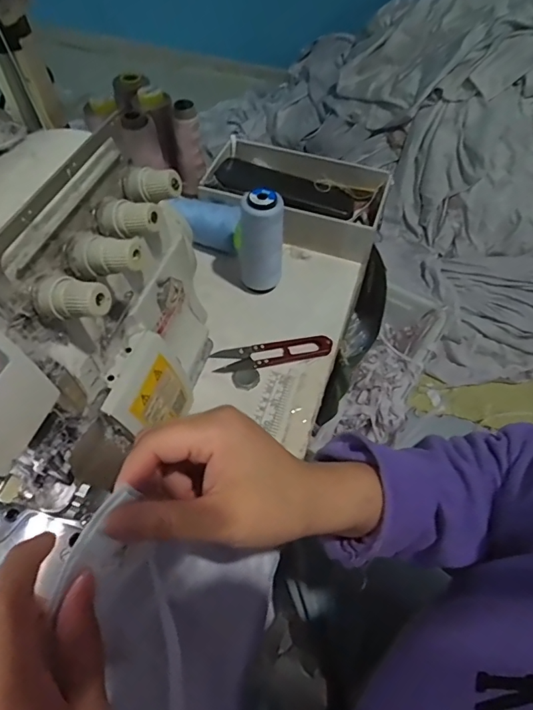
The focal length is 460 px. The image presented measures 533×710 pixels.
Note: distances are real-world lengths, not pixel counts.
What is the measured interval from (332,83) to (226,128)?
572mm

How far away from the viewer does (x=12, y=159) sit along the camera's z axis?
0.284 m

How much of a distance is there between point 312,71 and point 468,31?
594 millimetres

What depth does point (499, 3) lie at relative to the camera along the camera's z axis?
1.284m

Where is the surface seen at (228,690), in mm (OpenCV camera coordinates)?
(-24, 217, 299)

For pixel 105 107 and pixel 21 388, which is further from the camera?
pixel 105 107

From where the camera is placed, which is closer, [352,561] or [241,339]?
[352,561]

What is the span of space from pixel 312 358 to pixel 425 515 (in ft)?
0.614

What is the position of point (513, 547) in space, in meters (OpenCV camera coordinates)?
(0.176, 0.137, 0.328)

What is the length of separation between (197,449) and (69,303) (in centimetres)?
9.8

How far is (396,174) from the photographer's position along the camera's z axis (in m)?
1.555

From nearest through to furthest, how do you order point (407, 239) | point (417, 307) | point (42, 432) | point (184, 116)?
point (42, 432)
point (184, 116)
point (417, 307)
point (407, 239)

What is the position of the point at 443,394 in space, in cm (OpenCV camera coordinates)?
(51.7, 11.6, 135.2)

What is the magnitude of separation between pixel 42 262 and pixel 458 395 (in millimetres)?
1310

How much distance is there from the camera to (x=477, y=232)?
140.7 centimetres

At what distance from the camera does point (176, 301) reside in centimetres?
38.1

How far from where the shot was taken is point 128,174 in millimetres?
288

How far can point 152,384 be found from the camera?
0.334 meters

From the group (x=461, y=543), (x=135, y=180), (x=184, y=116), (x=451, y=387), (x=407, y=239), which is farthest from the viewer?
(x=407, y=239)

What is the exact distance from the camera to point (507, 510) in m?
0.329

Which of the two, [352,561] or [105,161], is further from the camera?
[352,561]

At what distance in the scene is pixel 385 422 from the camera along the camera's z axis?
881mm

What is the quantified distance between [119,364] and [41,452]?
0.086 meters
